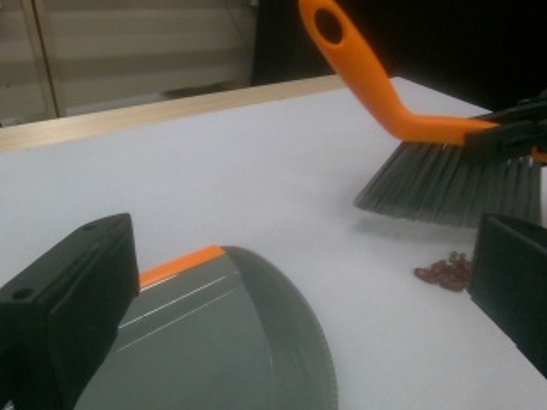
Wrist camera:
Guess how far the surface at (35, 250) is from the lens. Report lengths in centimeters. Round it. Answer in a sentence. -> It's about 23cm away.
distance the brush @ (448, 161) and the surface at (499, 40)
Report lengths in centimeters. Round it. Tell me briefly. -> approx 67cm
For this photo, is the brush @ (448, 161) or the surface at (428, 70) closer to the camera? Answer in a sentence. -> It's the brush @ (448, 161).
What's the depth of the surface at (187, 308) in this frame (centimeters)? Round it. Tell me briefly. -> Depth: 21cm.
